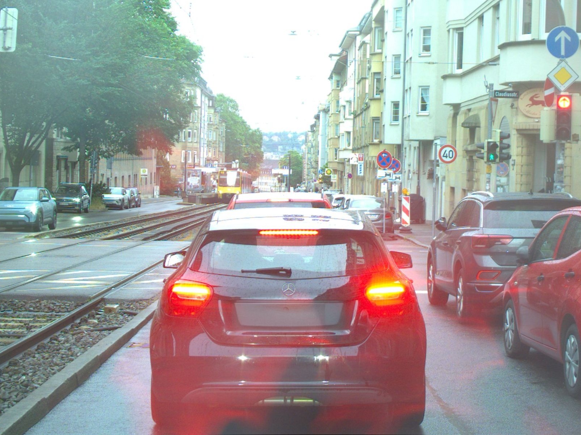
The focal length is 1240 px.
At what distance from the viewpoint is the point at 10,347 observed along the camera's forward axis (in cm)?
1268

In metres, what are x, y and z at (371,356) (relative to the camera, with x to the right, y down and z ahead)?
(0.49, 0.84, 7.56)

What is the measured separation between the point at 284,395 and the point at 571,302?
3.03 meters

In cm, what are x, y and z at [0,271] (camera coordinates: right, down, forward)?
(-495, 92, 2133)

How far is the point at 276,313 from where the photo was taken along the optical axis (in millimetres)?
7550

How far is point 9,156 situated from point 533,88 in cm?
4291

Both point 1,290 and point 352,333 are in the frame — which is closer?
point 352,333

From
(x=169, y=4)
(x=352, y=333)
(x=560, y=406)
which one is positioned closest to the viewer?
(x=352, y=333)

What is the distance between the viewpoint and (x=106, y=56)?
5519 centimetres

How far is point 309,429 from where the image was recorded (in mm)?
7847

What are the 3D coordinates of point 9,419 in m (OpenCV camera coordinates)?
(-1.83, 1.31, 8.15)

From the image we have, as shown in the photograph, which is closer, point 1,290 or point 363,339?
point 363,339

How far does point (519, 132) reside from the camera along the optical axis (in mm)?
36955

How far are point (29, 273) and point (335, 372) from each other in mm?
14488

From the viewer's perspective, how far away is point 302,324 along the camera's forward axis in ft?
24.9

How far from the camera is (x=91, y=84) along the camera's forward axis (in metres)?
54.9

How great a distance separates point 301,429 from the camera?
754 centimetres

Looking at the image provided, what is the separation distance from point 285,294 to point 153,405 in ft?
3.49

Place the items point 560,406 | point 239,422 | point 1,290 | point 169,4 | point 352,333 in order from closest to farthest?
point 352,333 → point 239,422 → point 560,406 → point 1,290 → point 169,4

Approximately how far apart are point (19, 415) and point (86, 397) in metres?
1.35

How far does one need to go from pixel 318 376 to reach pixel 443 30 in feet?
165

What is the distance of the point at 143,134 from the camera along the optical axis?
79407mm
